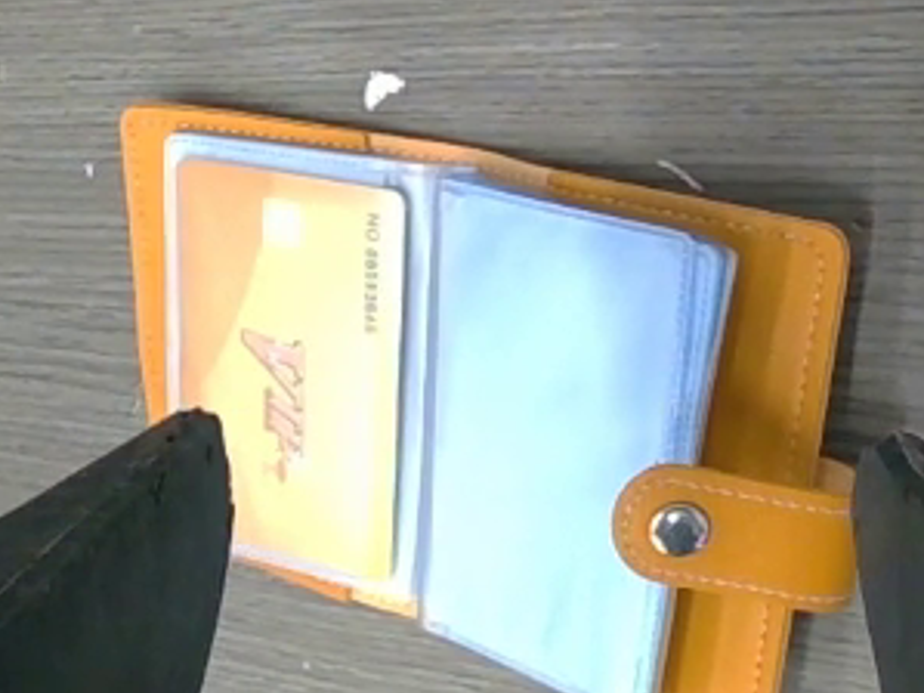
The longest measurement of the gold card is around 85 mm.
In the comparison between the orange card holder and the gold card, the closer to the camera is the orange card holder.
